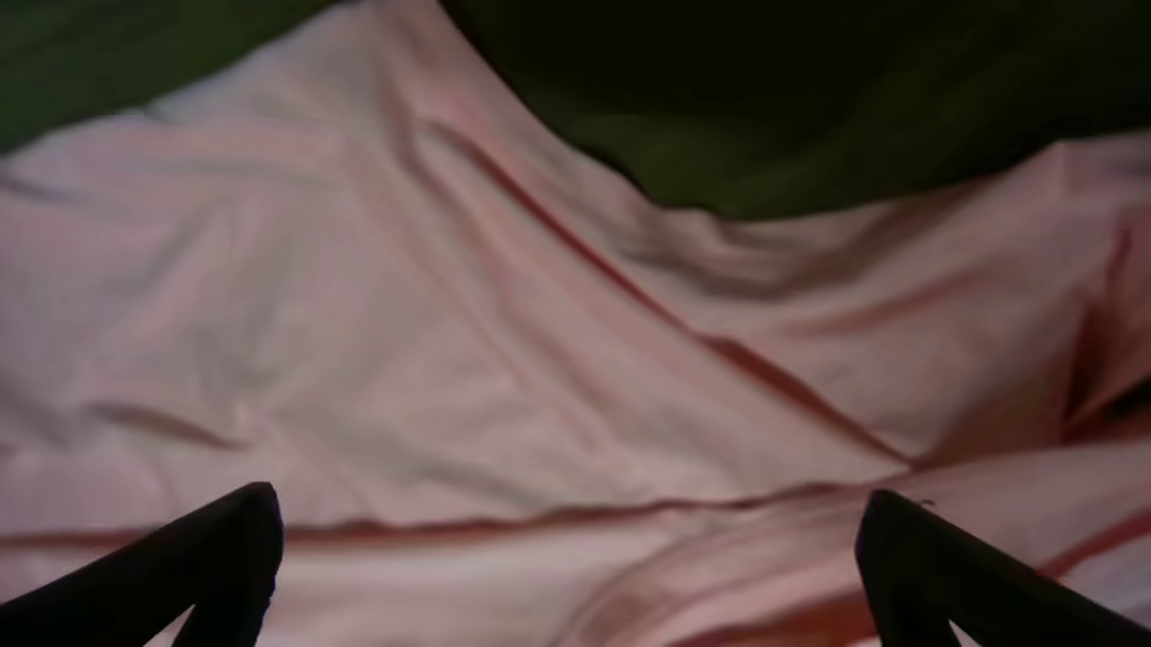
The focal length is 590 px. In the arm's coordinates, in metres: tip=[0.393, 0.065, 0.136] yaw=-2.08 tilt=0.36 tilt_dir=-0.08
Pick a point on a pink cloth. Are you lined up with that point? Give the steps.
Pink cloth: pixel (353, 302)
Where the gripper would land: (627, 374)
Offset right in the picture ≈ -0.117 m
Offset up in the picture ≈ 0.026 m
Picture right, in the arm's axes = (cos(yaw), sin(yaw)) = (cos(-2.08), sin(-2.08)) = (-0.487, -0.873)
Picture up, in the arm's axes = (-sin(yaw), cos(yaw)) = (0.873, -0.487)
Move = offset right · picture right + offset up · picture up = -0.117 · (-0.487, -0.873) + 0.026 · (0.873, -0.487) = (0.080, 0.089) m
Goal = tip + move = (0.393, 0.065) + (0.080, 0.089) = (0.473, 0.154) m
Length of the move = √(0.080² + 0.089²) = 0.120 m
Lined up (within 0.02 m)? 0.120 ≥ 0.02, so no
